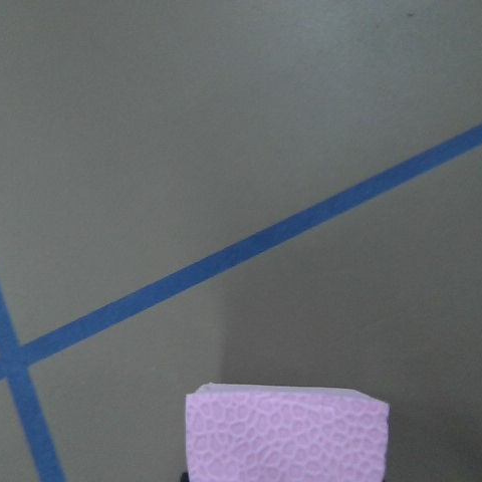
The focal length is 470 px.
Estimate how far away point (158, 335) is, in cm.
21.8
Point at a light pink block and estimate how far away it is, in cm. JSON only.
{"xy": [287, 437], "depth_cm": 15.9}
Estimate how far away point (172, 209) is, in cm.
23.3
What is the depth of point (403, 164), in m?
0.242
